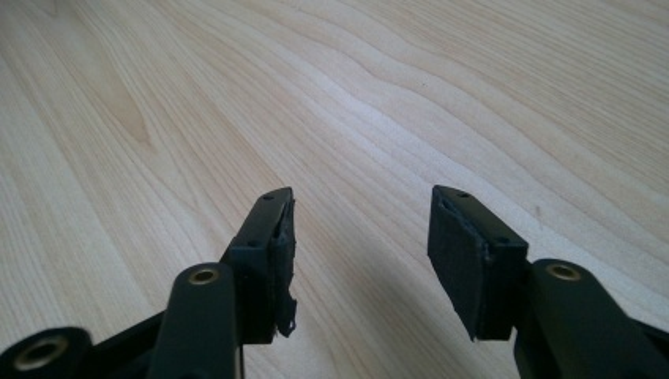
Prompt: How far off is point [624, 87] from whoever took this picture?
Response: 15.0 cm from the camera.

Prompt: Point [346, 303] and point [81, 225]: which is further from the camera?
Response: Point [81, 225], I'd say.

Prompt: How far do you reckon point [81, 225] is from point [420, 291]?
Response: About 15.7 cm, straight-line.

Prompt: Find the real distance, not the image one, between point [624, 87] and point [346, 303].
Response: The distance is about 15.2 cm.

